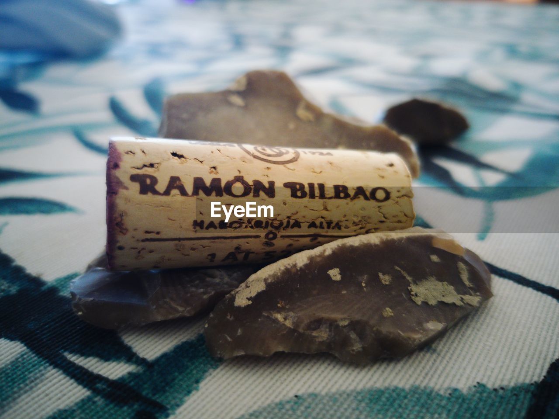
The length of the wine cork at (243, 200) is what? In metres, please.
Around 0.045 metres, longest side.
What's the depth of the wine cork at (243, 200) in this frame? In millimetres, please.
Roughly 86 millimetres.
